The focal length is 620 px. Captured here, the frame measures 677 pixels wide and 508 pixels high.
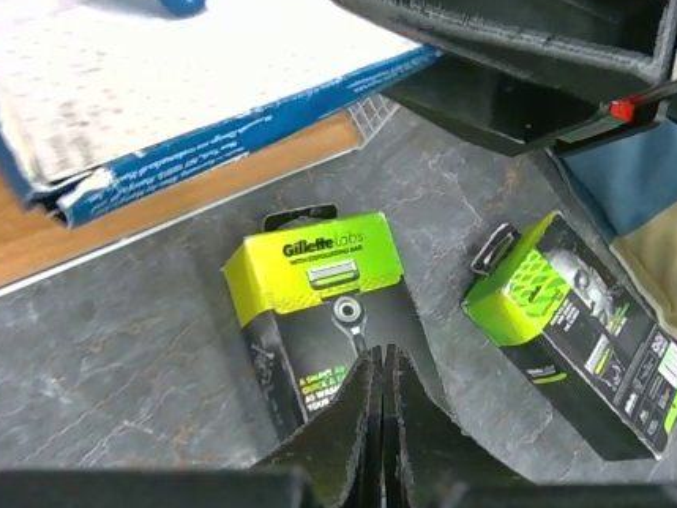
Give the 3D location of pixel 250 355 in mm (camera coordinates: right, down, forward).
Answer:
(-55, 65, 395)

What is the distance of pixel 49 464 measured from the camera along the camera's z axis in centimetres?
33.3

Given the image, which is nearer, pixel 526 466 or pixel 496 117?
pixel 496 117

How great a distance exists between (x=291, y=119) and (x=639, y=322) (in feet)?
1.381

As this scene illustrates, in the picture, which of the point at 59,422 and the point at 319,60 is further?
the point at 59,422

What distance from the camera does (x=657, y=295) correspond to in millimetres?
552

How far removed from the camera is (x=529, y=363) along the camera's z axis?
1.482ft

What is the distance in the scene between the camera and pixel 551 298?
440mm

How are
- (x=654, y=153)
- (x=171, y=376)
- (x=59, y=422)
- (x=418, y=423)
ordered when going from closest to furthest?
(x=418, y=423) < (x=59, y=422) < (x=171, y=376) < (x=654, y=153)

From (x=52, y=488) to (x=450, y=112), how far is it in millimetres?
181

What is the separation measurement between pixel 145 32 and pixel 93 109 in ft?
0.067

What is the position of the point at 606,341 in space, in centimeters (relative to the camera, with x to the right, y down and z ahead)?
(20.4, 6.6, 45.1)

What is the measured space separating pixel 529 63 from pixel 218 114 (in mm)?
79

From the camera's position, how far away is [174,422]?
36.4 centimetres

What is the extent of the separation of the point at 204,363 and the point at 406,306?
5.10 inches

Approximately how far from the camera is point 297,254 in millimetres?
374

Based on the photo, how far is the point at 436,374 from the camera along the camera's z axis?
1.259 feet

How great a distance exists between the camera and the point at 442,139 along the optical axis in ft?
1.713

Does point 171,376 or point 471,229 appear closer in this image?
point 171,376

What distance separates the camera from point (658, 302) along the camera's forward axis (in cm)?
55.5

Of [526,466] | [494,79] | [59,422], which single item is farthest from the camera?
[526,466]

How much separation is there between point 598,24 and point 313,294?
242 millimetres

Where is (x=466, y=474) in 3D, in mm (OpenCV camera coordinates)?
(16, 27, 74)
